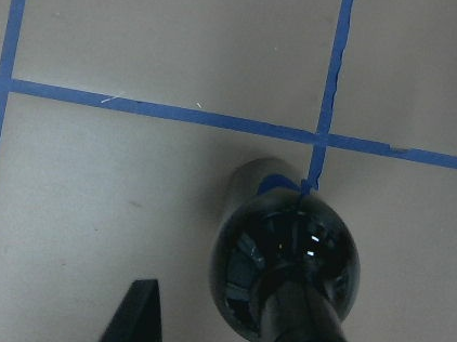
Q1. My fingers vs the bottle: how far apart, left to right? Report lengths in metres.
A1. 0.006 m to the left.

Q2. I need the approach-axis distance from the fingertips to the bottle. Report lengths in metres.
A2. 0.053 m.

